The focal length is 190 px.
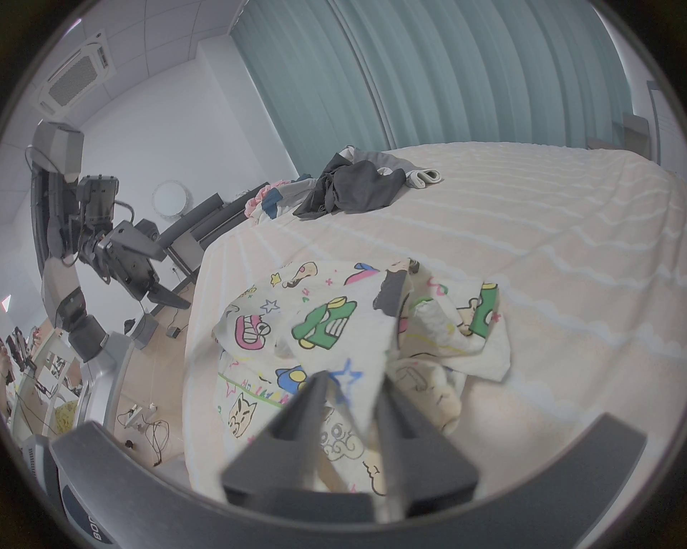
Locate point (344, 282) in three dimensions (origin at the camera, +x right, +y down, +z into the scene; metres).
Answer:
(0.001, 0.006, 0.150)

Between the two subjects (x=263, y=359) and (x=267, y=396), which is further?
(x=263, y=359)

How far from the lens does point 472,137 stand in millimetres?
866

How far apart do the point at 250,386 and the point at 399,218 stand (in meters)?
0.347

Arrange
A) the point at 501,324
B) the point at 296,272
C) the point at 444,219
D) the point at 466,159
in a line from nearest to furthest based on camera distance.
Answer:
1. the point at 501,324
2. the point at 296,272
3. the point at 444,219
4. the point at 466,159

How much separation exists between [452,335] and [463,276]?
0.115m

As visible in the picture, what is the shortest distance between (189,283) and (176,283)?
203 mm

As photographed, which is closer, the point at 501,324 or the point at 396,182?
the point at 501,324

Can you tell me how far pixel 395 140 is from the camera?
124.4 centimetres

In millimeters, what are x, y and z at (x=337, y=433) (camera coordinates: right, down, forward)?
(-4, 113, 107)

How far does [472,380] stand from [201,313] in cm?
49.5

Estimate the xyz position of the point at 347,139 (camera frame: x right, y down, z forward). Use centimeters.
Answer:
(4.4, -129.6, 154.0)

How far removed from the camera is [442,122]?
36.66 inches

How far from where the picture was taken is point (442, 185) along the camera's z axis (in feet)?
1.316

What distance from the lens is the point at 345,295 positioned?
11.5 cm

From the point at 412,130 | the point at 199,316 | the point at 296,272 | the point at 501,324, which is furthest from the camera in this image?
the point at 412,130

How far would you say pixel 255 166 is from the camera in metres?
2.106

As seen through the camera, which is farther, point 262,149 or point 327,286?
point 262,149

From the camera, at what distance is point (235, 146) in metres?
1.867

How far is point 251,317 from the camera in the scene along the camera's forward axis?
0.605 ft

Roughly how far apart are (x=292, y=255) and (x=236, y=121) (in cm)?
264.5

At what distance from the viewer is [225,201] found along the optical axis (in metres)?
2.119

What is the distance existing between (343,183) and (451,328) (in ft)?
1.413
